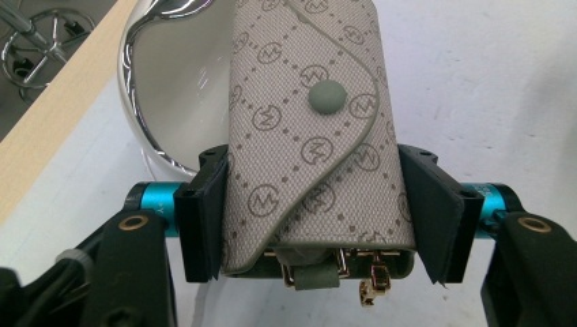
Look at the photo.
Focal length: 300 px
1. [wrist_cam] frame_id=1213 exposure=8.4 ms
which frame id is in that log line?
Frame 1213
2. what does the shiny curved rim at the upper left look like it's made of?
It looks like polished, chrome-like metal.
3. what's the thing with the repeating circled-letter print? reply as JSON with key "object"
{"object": "small patterned pouch or wallet"}
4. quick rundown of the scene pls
A black two-jaw gripper with teal accents is around a beige patterned pouch or wallet that has a green button and gold-toned hardware. Behind it is a white rounded item with a shiny rim, on a white surface with a wood-toned edge. The metal base of what looks like a chair or stool shows in the top left corner.
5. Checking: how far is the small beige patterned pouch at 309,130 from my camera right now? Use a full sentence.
From the viewpoint of this photo, the small beige patterned pouch at 309,130 is 3.4 in away.
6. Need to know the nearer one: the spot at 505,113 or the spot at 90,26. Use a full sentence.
Depth-wise, of the spot at 505,113 and the spot at 90,26, the nearer is the spot at 505,113.
